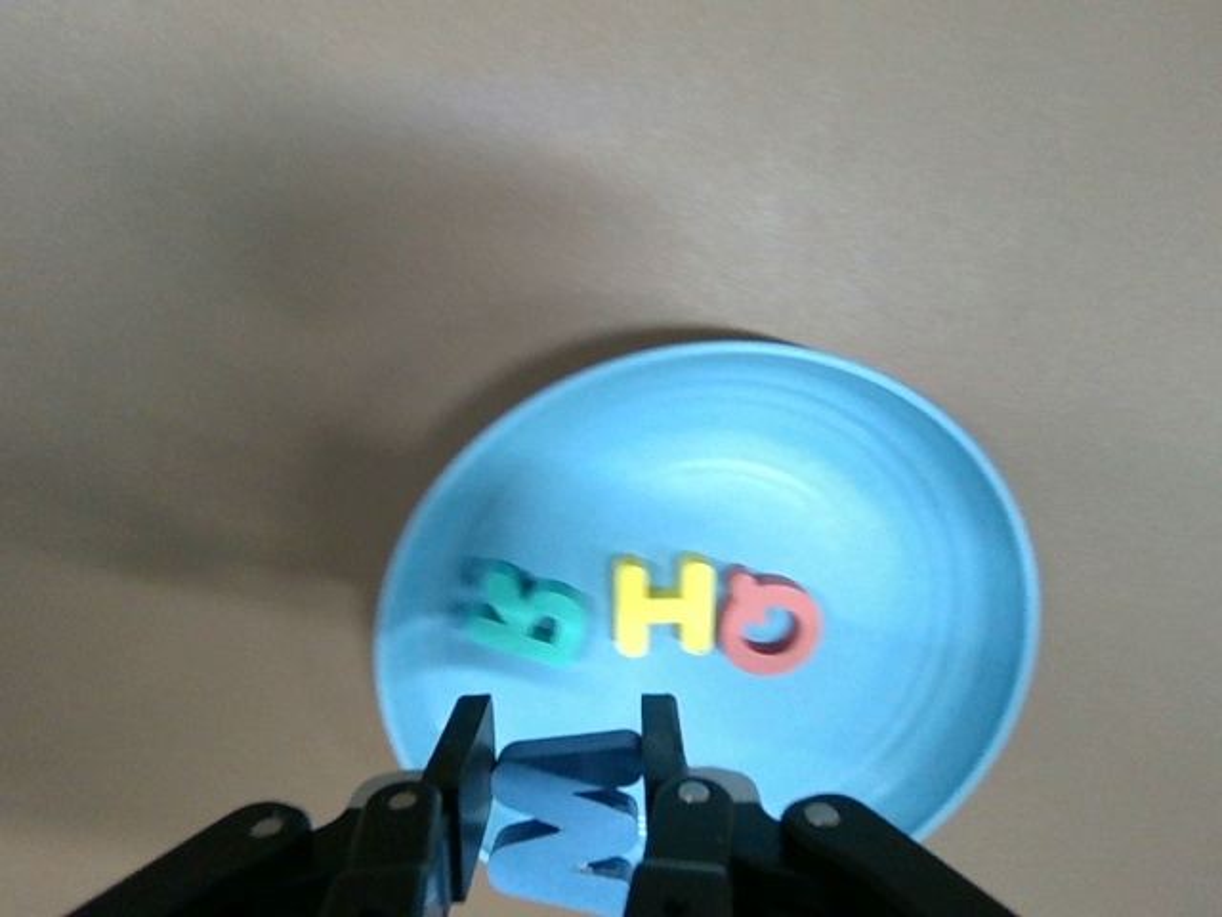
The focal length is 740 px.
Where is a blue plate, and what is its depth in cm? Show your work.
Location: (783, 467)
Endpoints: (407, 530), (1037, 615)
Size in pixels = √((1037 − 407)² + (615 − 530)²) = 636 px
Actual size ≈ 18.6 cm
Depth = focal length × actual size ÷ size in pixels = 740 × 18.6 ÷ 636 = 21.6 cm
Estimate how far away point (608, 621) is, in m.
0.237
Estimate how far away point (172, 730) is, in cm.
24.3
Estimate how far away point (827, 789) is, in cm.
25.6
